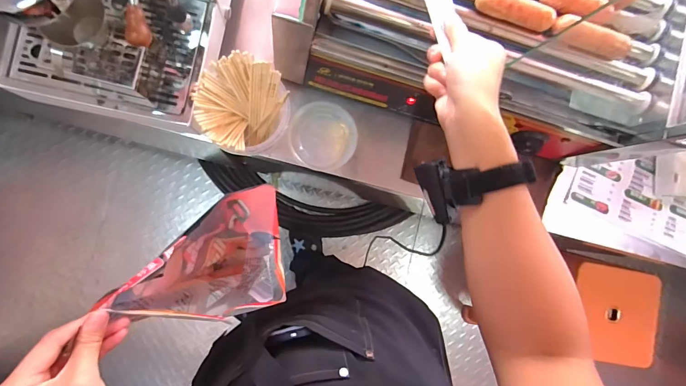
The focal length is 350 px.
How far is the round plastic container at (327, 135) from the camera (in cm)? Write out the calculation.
Endpoints: (288, 135), (358, 135)
Real size ≈ 12.3 cm
Size in the image = 358 − 288 = 70 px
Depth = focal length × real size ÷ size in the image = 350 × 12.3 ÷ 70 = 61.5 cm
